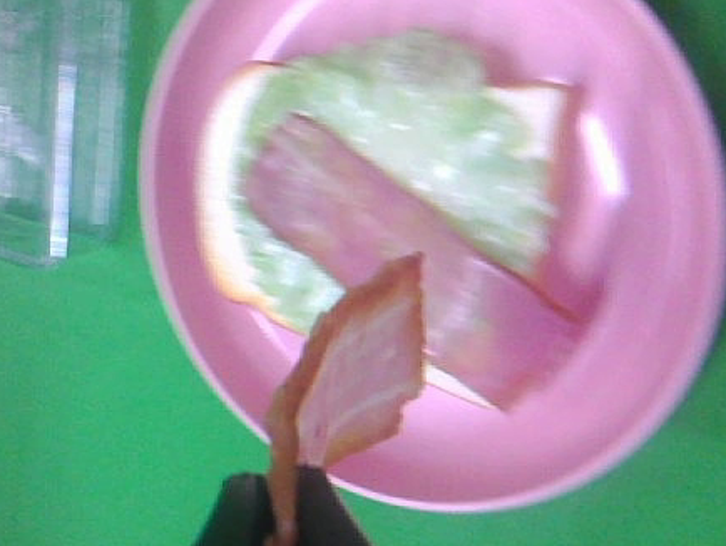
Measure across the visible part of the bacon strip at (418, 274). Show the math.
Actual size: about 12.7 cm
Edge pixels: (263, 151), (547, 376)
Size in the image = sqrt((547 - 263)^2 + (376 - 151)^2) = 362 px
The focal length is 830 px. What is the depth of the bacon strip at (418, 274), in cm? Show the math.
Depth = focal length * actual size / size in the image = 830 * 12.7 / 362 = 29.1 cm
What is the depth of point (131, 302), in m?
0.40
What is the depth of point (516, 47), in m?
0.28
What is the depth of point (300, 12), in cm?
31.7
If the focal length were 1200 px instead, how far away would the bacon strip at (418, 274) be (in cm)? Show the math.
Depth = focal length * actual size / size in the image = 1200 * 12.7 / 362 = 42.1 cm
